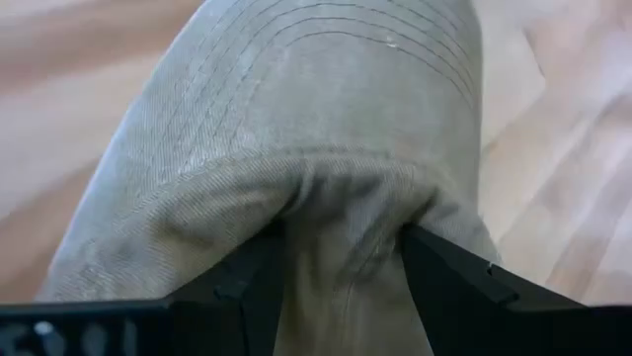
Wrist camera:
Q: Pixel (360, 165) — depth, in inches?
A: Approximately 3.8 inches.
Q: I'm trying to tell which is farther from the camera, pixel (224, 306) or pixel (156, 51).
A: Pixel (156, 51).
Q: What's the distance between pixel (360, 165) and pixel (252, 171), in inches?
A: Approximately 1.3 inches.
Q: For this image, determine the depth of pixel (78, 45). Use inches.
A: Approximately 4.2 inches.
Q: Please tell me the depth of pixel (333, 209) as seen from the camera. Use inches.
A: Approximately 4.0 inches.
